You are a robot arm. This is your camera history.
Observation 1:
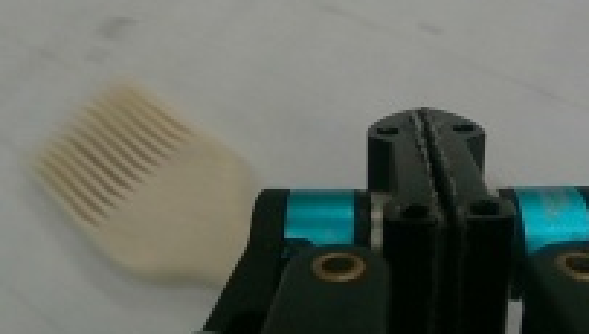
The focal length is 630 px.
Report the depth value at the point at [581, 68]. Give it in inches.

5.2 inches

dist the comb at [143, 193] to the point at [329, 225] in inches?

2.9 inches

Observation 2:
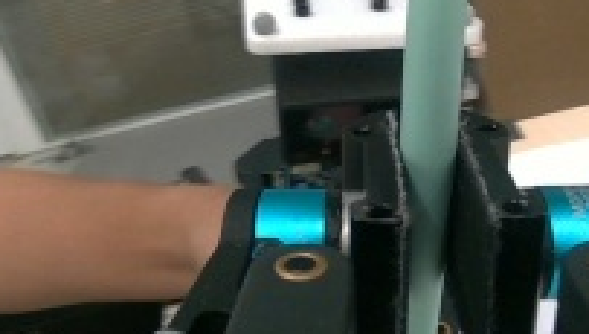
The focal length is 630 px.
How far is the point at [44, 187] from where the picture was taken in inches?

14.9 inches

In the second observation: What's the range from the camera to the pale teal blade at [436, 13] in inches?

3.2 inches

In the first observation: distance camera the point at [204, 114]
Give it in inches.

5.9 inches

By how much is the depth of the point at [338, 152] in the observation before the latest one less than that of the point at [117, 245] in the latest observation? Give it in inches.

8.9 inches

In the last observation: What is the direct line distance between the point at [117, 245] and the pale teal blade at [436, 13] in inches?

12.2 inches

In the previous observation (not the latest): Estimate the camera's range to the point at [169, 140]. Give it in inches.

5.8 inches

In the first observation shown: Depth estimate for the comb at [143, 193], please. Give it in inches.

5.6 inches

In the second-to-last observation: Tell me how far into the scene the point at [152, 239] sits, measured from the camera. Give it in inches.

5.4 inches

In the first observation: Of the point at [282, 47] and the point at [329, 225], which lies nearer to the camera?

The point at [329, 225]

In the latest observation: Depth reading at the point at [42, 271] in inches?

14.6 inches

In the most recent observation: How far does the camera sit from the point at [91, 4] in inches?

103.0 inches

